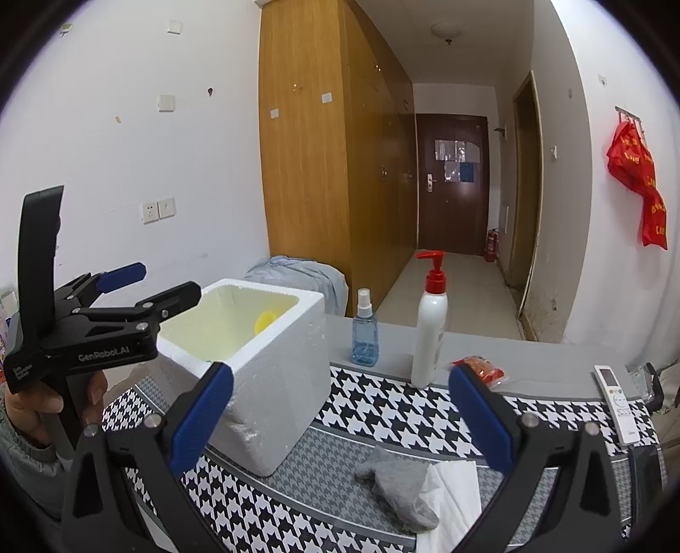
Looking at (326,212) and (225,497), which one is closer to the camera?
(225,497)

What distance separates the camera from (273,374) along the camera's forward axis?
0.228m

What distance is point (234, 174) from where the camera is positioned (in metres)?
1.302

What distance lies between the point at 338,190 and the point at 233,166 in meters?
0.623

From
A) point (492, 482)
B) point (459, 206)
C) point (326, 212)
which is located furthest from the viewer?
point (459, 206)

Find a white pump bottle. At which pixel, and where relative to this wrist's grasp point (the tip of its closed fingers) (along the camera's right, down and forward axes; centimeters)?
(430, 332), offset (11.6, 1.9, 19.2)

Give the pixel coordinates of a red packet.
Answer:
[478, 368]

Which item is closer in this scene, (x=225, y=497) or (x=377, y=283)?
(x=225, y=497)

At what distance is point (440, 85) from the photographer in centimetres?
263.1

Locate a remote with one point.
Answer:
(614, 402)

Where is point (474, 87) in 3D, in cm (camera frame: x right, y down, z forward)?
(186.4, -281.0, 243.5)

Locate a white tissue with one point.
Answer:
(451,506)

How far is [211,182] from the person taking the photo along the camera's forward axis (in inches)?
46.06

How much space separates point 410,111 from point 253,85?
2349 millimetres

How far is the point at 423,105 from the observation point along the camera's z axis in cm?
287.6

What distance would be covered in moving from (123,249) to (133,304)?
0.244 meters

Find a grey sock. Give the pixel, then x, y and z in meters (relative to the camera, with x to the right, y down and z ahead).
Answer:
(398, 485), at (0.053, 0.179, 0.185)

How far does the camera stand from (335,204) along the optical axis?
139.6cm

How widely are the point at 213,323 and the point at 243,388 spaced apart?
18.9cm

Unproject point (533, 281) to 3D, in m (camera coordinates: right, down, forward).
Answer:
(1.483, -0.060, 1.607)

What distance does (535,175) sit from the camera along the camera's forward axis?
1.808 meters

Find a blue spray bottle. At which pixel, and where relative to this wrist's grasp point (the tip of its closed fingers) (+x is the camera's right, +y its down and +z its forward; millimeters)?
[366,330], offset (39, 27, 272)

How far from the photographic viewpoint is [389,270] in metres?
2.353
